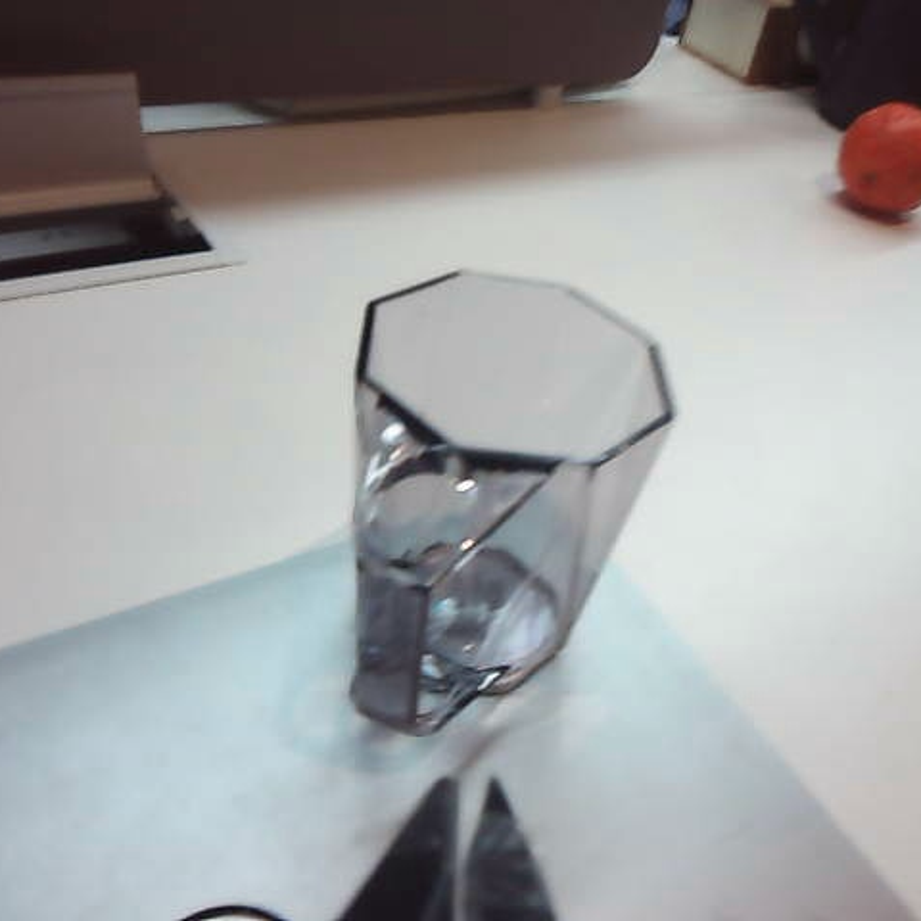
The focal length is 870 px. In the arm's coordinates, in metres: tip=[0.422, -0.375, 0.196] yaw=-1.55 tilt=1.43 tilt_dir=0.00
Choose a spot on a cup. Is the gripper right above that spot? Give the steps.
Cup: at (501, 482)
Going straight down, the gripper lands: below the picture
Offset right in the picture ≈ 0.001 m
Offset up in the picture ≈ 0.097 m
Picture right, in the arm's axes = (cos(yaw), sin(yaw)) = (cos(-1.55), sin(-1.55)) = (0.021, -1.000)
Picture up, in the arm's axes = (-sin(yaw), cos(yaw)) = (1.000, 0.021)
Move = offset right × picture right + offset up × picture up = 0.001 × (0.021, -1.000) + 0.097 × (1.000, 0.021) = (0.097, 0.001) m
Goal = tip + move = (0.422, -0.375) + (0.097, 0.001) = (0.519, -0.374) m
Distance to move = √(0.097² + 0.001²) = 0.097 m
Lined up (within 0.02 m)? 0.097 ≥ 0.02, so no
